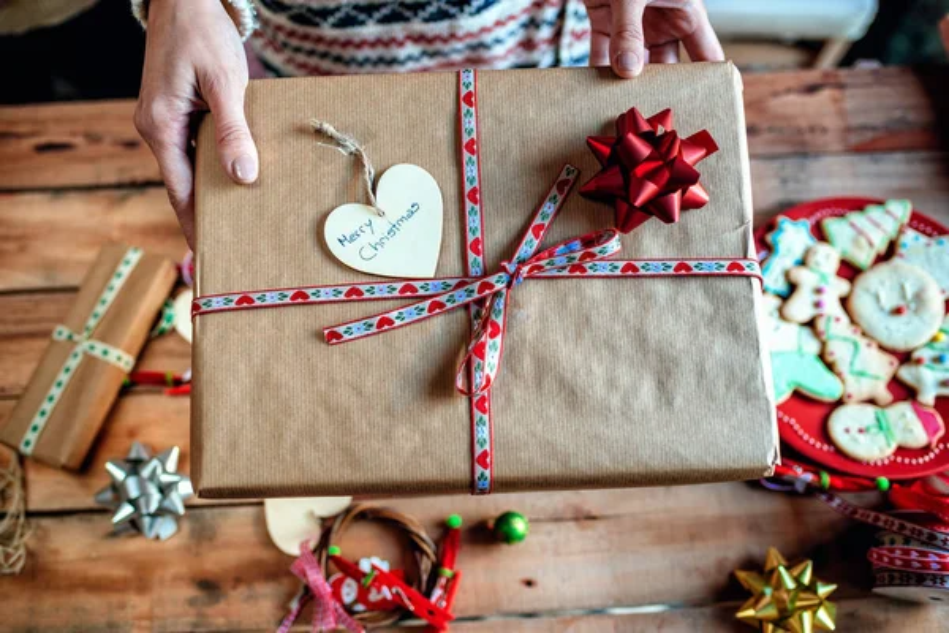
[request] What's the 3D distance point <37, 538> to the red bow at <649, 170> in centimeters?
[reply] 53.6
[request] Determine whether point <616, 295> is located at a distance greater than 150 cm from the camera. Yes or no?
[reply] No.
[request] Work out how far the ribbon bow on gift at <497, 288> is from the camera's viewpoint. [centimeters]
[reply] 66.4
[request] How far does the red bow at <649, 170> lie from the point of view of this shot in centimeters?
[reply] 64.5
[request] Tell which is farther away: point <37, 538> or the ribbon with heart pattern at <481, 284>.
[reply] point <37, 538>
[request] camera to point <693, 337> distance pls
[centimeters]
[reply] 67.4
